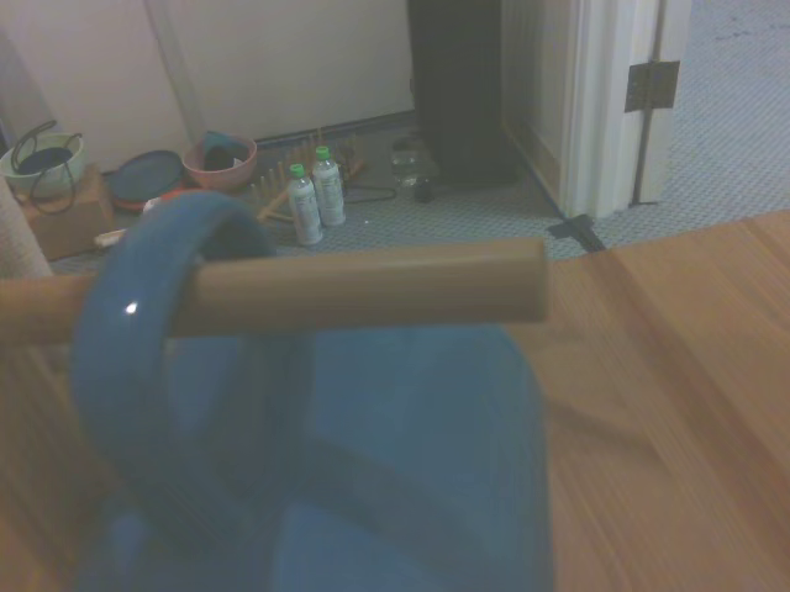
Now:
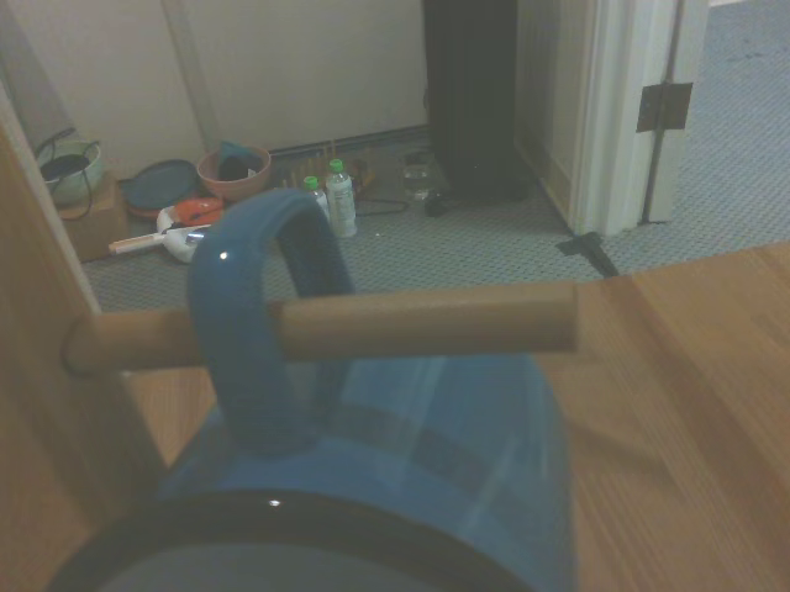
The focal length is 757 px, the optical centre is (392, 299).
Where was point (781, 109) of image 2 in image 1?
[771, 86]
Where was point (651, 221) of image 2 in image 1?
[642, 202]
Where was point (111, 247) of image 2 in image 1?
[97, 240]
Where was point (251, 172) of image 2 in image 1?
[236, 161]
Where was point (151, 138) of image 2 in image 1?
[134, 129]
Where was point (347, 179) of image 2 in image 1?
[334, 166]
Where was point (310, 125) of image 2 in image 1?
[296, 112]
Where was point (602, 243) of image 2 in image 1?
[594, 225]
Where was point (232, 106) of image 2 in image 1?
[216, 95]
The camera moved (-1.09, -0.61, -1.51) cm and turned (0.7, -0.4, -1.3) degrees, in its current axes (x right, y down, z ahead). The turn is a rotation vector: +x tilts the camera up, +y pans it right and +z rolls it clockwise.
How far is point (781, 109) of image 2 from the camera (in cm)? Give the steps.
In image 1: (771, 86)
Lens distortion: small
Without the rotation = (771, 86) rotated by (-0.7, 0.4, 1.3) degrees = (781, 104)
Shift in y = 104 - 109 = -5 px, too small to triangulate
Depth by eye ≈ 201.8 cm
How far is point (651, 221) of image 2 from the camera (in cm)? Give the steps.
In image 1: (642, 202)
Lens distortion: small
Without the rotation = (642, 202) rotated by (-0.7, 0.4, 1.3) degrees = (650, 217)
Shift in y = 217 - 221 = -4 px, too small to triangulate
Depth by eye ≈ 167.8 cm
